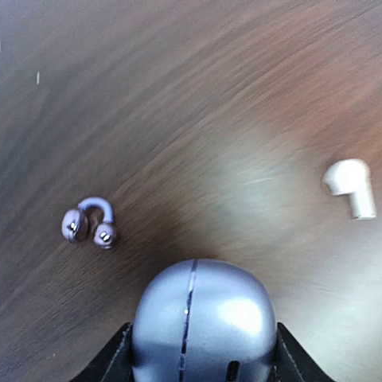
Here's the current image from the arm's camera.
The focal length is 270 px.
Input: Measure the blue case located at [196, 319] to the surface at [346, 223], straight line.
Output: 96 mm
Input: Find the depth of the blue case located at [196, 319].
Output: 70 mm
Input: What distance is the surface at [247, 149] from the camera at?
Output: 134 mm
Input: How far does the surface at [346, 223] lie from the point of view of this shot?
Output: 121 mm
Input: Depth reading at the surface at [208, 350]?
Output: 67 mm
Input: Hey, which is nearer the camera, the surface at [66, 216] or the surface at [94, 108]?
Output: the surface at [66, 216]
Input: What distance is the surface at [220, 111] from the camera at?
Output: 139 mm
